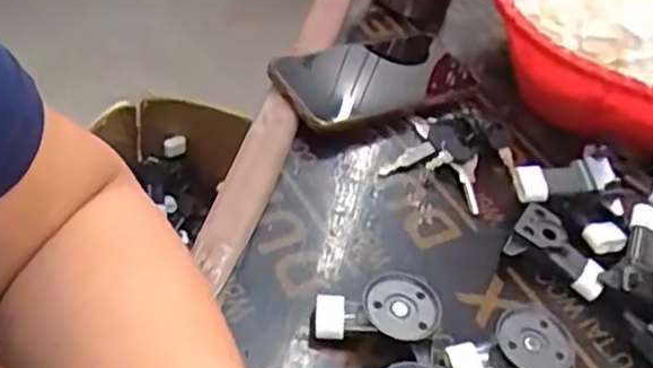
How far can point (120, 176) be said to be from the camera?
0.409 meters

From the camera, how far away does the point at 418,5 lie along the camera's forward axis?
2.270ft

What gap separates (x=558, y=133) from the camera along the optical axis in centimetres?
57.9

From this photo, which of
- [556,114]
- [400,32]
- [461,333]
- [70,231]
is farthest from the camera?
[400,32]

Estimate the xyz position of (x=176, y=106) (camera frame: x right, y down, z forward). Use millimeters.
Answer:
(-165, -85, 809)

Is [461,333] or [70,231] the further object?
[461,333]

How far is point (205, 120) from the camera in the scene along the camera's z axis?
31.68 inches

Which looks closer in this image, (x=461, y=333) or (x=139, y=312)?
(x=139, y=312)

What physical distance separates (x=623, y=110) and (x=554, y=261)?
0.416 ft

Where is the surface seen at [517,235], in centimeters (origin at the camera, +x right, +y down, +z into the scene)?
(12.1, 3.3, 47.6)

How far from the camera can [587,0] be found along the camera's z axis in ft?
1.889

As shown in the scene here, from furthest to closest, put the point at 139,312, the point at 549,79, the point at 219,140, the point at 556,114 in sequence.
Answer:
the point at 219,140 → the point at 556,114 → the point at 549,79 → the point at 139,312

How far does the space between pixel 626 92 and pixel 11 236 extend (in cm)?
39.3

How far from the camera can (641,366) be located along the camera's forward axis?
44.7cm

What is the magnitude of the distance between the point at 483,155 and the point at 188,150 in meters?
0.399

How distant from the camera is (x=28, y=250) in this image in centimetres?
35.2

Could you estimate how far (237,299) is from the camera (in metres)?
0.424

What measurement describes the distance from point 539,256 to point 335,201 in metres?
0.135

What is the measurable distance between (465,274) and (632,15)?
25.7cm

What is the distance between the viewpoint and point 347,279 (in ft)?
1.460

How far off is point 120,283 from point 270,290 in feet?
0.392

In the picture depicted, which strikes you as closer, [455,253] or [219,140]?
[455,253]

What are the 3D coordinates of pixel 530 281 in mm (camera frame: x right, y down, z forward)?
(131, 63, 482)
